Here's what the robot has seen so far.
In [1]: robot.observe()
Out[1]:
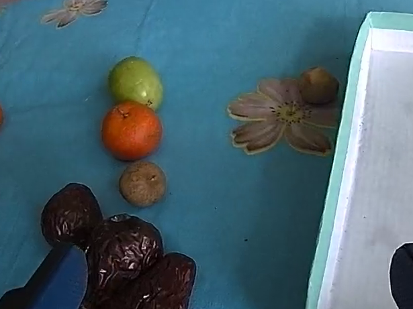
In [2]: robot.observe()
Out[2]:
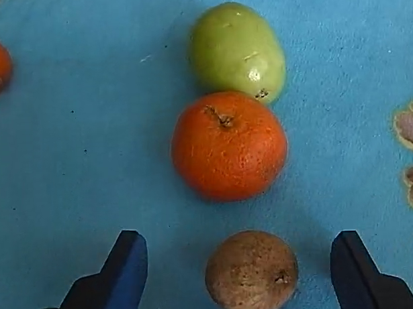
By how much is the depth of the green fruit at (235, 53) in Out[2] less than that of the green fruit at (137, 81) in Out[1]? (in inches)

5.0

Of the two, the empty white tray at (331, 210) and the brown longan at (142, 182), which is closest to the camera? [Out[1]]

empty white tray

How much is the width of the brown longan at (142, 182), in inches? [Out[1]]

1.1

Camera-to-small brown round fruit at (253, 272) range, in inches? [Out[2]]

4.3

